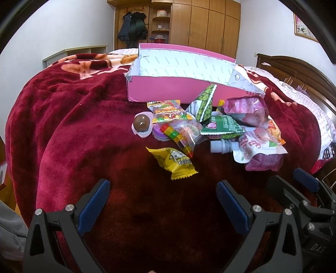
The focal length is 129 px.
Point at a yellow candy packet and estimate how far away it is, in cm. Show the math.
Location: (176, 163)
Opposite edges: (162, 167), (181, 152)
Size in pixels = sqrt((181 - 162)**2 + (167 - 152)**2) = 24 px
Physical size ~ 2.2 cm
Depth = focal length * physical size / size in pixels = 129 * 2.2 / 24 = 11.8 cm
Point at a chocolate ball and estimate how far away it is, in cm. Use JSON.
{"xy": [142, 124], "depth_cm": 16.8}
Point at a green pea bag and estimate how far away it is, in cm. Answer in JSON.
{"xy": [204, 103], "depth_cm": 14.9}
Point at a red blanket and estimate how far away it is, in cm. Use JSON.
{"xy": [84, 126], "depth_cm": 15.6}
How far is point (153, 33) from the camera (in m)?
2.280
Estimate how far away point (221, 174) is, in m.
0.122
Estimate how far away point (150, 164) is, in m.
0.129
